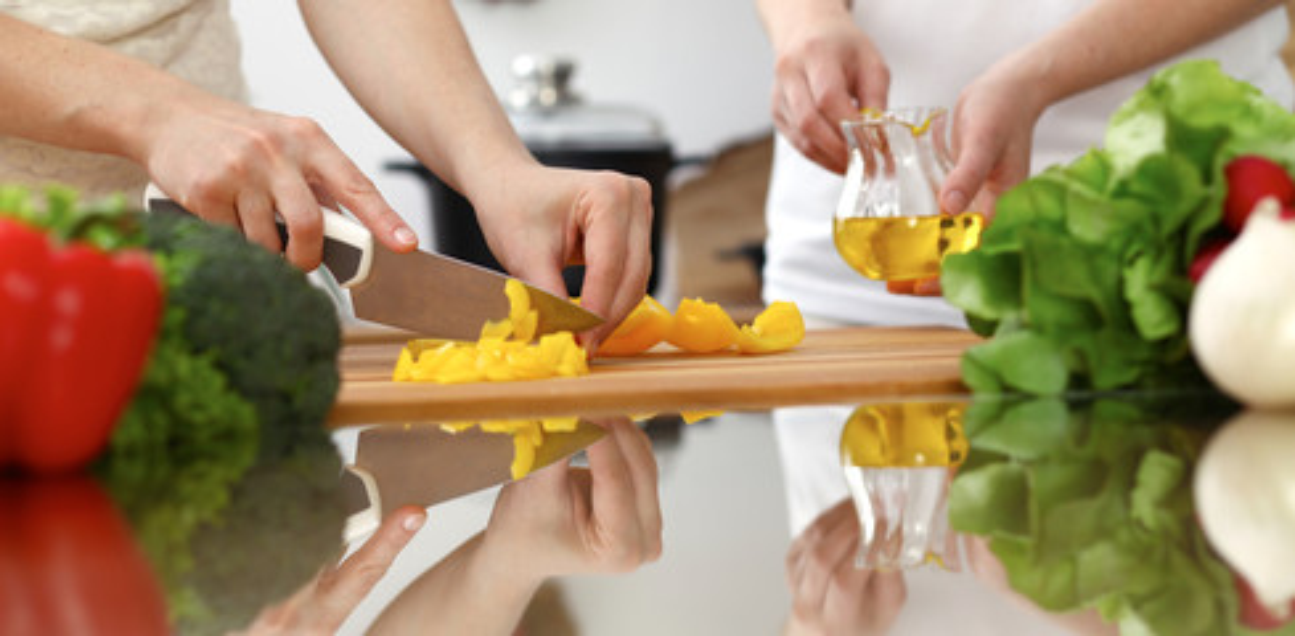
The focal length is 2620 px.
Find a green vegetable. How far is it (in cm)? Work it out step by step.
Pixel: (252, 324)
Opposite edges: (173, 215), (321, 425)
Size in pixels = √((321 − 173)² + (425 − 215)²) = 257 px
True size ≈ 12.0 cm
Depth = focal length × true size / size in pixels = 2620 × 12.0 / 257 = 122.3 cm
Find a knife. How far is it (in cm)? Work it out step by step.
Pixel: (422, 282)
Opposite edges: (146, 202), (597, 324)
Size in pixels = √((597 − 146)² + (324 − 202)²) = 467 px
True size ≈ 26.8 cm
Depth = focal length × true size / size in pixels = 2620 × 26.8 / 467 = 150.4 cm
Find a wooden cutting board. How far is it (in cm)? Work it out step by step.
Pixel: (663, 380)
Opposite edges: (340, 396), (954, 364)
Size in pixels = √((954 − 340)² + (396 − 364)²) = 615 px
True size ≈ 33.3 cm
Depth = focal length × true size / size in pixels = 2620 × 33.3 / 615 = 141.9 cm
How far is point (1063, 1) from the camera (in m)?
1.854
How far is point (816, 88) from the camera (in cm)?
176.3
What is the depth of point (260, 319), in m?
1.215
